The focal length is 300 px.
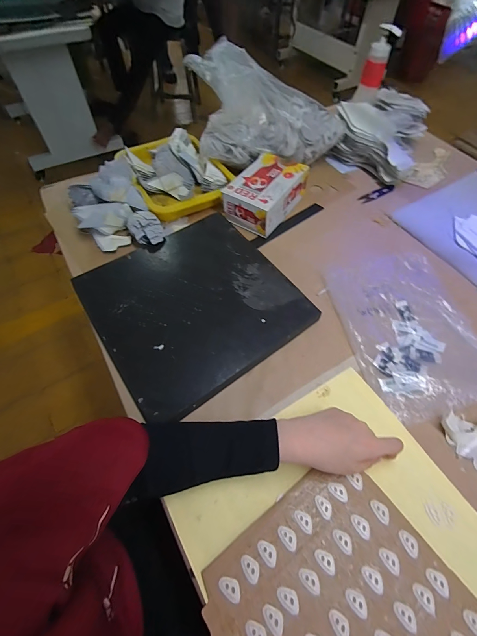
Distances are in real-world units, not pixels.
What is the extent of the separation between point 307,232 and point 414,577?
539 millimetres

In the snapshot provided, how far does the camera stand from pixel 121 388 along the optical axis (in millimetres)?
414

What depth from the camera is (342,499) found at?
0.36m

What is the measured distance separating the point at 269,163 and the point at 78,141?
1450mm

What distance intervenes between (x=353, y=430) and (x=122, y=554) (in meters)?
0.36

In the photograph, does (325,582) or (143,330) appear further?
(143,330)

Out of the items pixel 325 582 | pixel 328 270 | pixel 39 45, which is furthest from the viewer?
pixel 39 45

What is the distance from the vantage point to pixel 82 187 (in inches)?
21.34

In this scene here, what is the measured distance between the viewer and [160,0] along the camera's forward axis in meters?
1.55

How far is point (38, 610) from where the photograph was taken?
0.484 feet

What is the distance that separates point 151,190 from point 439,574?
741 mm

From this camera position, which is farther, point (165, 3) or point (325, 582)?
point (165, 3)

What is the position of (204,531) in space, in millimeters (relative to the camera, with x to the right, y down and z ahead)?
(-39, 246, 341)

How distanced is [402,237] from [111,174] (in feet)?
1.84

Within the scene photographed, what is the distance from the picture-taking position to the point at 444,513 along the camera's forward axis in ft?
1.16

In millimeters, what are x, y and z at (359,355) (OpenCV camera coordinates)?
(187, 58, 460)

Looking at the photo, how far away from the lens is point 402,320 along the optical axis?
491 millimetres

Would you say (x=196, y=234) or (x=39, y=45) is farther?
(x=39, y=45)

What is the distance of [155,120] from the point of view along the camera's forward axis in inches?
79.11

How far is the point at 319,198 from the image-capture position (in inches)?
25.71

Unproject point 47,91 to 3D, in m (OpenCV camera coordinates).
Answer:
(-0.878, -1.043, 1.364)

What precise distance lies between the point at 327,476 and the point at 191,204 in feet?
1.66

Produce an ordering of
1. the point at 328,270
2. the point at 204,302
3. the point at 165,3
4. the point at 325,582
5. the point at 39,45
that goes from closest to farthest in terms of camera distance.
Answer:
the point at 325,582
the point at 204,302
the point at 328,270
the point at 39,45
the point at 165,3
